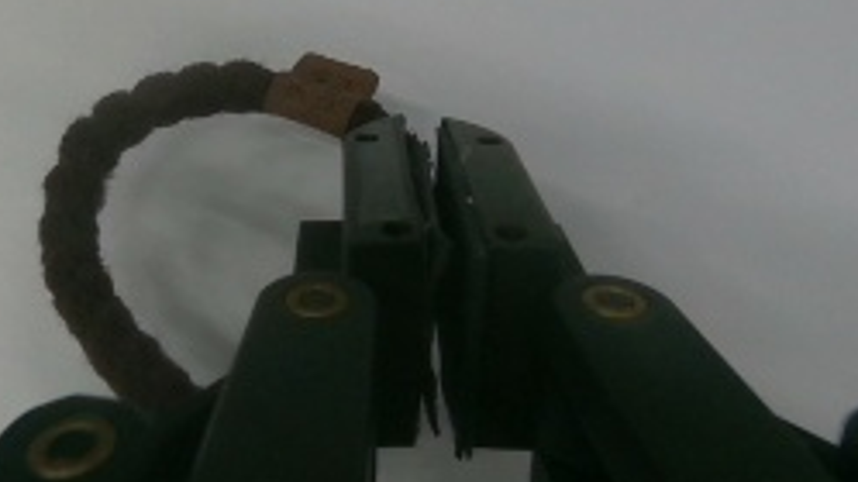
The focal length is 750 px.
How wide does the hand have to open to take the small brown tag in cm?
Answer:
1.1
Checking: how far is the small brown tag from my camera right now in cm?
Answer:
10.0
